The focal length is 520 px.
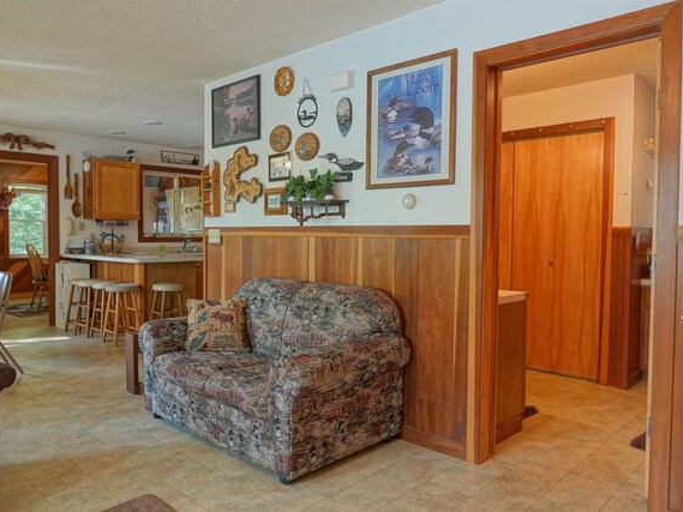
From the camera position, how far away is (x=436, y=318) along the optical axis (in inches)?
115

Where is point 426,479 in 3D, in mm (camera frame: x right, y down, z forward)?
(418, 1098, 2563)

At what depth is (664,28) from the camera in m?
2.16

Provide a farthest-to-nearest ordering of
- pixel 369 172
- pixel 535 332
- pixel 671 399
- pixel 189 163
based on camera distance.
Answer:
pixel 189 163
pixel 535 332
pixel 369 172
pixel 671 399

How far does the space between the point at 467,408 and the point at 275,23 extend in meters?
2.50

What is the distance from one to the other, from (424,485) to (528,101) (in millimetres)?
3531

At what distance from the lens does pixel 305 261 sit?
11.8 feet

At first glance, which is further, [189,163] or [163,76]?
[189,163]

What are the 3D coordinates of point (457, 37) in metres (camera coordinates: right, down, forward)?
(0.63, -1.18, 2.81)

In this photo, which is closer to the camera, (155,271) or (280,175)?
(280,175)

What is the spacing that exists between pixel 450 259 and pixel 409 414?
939 mm

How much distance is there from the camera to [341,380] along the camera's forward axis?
2.49 meters

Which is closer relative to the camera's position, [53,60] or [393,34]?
[393,34]

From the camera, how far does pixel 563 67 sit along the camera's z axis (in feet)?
12.8

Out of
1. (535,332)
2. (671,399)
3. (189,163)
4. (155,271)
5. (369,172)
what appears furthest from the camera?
(189,163)

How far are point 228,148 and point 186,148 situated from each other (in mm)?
3812

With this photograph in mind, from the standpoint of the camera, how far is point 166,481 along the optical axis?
2.49m

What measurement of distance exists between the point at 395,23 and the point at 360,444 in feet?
7.90

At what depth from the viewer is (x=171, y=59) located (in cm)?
380

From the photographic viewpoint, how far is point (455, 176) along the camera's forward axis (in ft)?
9.27

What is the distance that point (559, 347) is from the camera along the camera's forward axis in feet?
14.6

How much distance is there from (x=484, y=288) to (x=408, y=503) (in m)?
1.11

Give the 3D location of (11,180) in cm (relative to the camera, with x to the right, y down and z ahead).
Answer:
(-573, -131, 888)
